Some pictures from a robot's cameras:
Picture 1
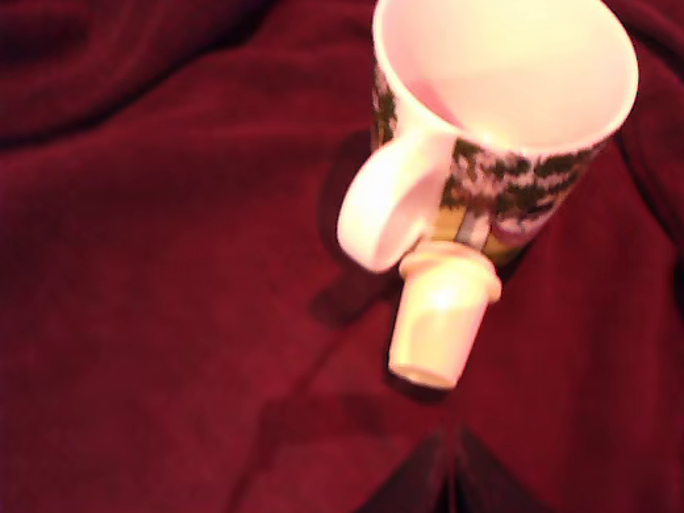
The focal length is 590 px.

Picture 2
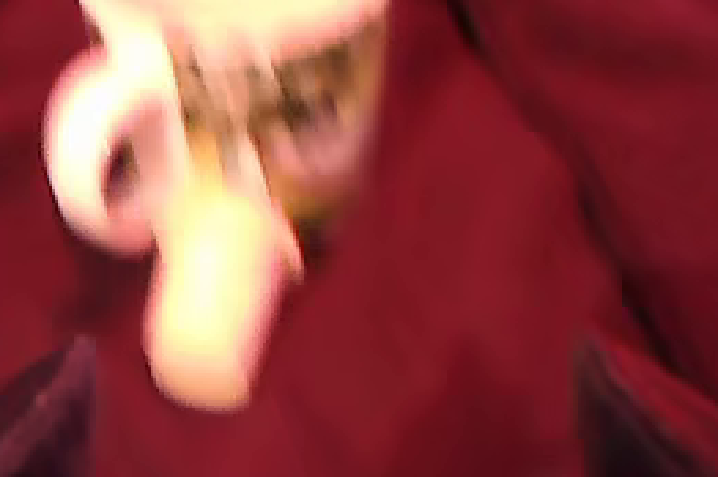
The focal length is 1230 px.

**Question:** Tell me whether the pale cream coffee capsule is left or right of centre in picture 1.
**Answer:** right

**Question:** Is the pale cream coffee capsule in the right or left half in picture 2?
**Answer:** left

